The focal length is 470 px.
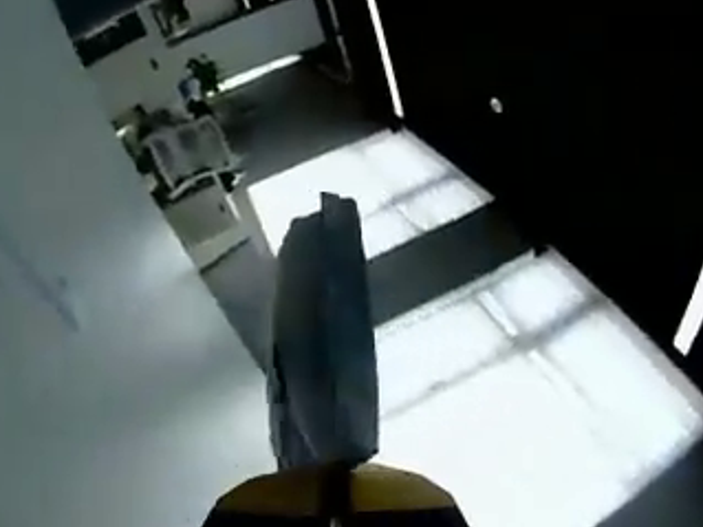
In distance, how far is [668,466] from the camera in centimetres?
179.7

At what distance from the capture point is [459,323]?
2879mm

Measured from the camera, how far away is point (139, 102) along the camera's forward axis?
2780 millimetres

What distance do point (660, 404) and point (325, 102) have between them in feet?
16.348

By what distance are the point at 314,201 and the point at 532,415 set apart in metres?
2.727

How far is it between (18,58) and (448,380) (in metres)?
2.540

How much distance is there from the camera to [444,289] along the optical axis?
3.102 m

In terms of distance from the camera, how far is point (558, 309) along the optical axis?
2746mm

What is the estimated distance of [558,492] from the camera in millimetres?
1918

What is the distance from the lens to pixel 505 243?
10.737 feet

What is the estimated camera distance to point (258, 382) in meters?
1.289

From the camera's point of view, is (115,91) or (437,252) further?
(437,252)

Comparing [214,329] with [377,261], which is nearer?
[214,329]

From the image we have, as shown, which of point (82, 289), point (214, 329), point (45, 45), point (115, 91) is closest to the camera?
point (82, 289)

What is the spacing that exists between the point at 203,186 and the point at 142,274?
272.4 cm

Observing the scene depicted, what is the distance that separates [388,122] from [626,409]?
3864mm

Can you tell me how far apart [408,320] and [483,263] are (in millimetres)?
703

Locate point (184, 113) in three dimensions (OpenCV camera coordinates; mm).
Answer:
(-1216, -1092, 3116)

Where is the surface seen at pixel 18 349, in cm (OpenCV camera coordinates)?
(-25.5, 6.8, 28.8)

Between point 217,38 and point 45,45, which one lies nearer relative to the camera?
point 45,45

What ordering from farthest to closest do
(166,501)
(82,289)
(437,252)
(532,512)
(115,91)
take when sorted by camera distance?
1. (437,252)
2. (115,91)
3. (532,512)
4. (82,289)
5. (166,501)

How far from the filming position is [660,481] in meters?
1.756

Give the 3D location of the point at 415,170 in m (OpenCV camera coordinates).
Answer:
(0.600, -0.863, 4.269)
